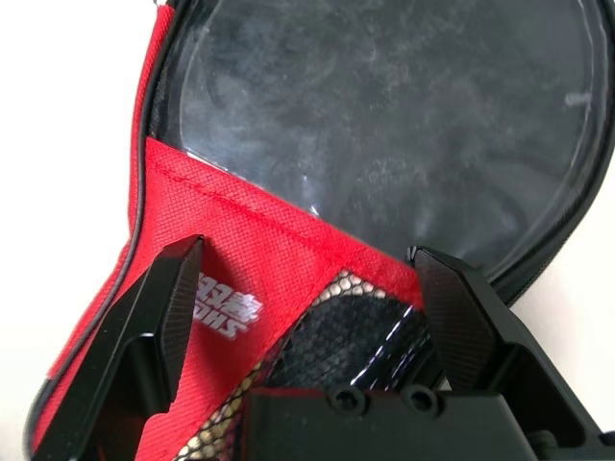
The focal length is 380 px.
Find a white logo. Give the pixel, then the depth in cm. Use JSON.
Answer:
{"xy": [228, 313], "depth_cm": 13.4}

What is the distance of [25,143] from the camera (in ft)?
0.55

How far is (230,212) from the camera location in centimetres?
13.6

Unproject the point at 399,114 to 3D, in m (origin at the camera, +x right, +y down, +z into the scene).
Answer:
(0.035, -0.042, 0.136)

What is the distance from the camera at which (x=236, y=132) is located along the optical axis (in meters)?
0.15

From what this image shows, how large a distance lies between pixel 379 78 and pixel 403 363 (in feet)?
0.34

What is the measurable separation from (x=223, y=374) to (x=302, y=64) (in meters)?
0.12

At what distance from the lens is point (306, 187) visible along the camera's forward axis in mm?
138

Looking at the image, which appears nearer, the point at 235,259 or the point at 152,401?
the point at 152,401

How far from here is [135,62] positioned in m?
0.16

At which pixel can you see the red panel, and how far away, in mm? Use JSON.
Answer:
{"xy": [239, 250], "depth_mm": 135}

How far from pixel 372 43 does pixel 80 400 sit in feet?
0.47

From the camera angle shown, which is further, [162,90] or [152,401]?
[162,90]

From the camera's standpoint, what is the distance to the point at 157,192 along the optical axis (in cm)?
14.3

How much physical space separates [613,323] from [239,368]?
13.8cm

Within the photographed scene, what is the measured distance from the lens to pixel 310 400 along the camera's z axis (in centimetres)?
6.3

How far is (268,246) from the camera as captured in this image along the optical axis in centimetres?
13.5

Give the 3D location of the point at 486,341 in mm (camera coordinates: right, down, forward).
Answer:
(44, 27, 90)

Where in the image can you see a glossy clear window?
(384, 114)
